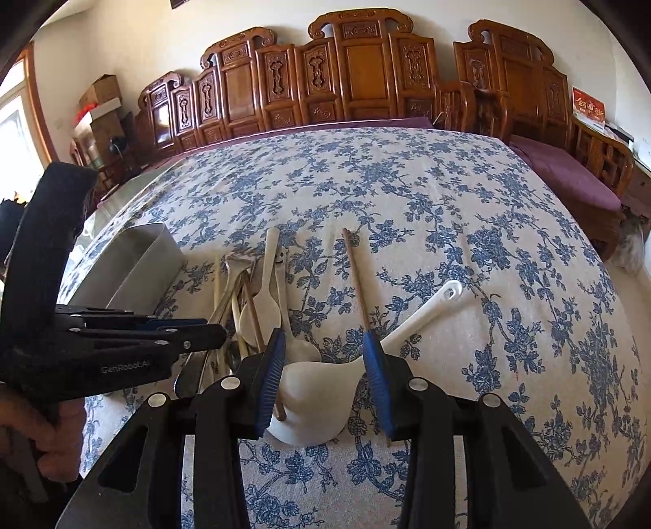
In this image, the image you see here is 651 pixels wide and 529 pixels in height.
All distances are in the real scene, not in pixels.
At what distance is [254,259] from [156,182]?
581mm

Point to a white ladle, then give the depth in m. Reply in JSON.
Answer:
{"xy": [321, 390], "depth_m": 0.127}

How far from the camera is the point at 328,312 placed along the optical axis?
198 millimetres

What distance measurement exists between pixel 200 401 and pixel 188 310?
0.185 metres

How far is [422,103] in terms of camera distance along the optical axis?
918mm

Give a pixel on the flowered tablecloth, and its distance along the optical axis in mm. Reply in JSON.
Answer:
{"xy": [407, 195], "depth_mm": 299}

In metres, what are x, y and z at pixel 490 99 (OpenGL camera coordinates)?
(0.529, 0.558, -0.514)

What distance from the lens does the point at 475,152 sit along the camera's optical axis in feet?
1.286

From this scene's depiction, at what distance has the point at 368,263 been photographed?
0.228 metres

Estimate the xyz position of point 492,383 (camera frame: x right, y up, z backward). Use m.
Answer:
(0.115, -0.075, -0.132)

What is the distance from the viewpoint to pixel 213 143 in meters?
1.293

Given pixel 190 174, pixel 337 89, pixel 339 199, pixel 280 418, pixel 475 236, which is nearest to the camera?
pixel 280 418

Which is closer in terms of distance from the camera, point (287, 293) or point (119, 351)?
point (119, 351)

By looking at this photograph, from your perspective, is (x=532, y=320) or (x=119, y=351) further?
(x=532, y=320)

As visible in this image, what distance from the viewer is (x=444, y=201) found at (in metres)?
0.281

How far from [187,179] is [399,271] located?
54.4 centimetres

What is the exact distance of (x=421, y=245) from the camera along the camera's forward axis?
234 mm

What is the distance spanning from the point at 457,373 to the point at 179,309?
0.833ft

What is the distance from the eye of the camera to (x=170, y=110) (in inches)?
47.44
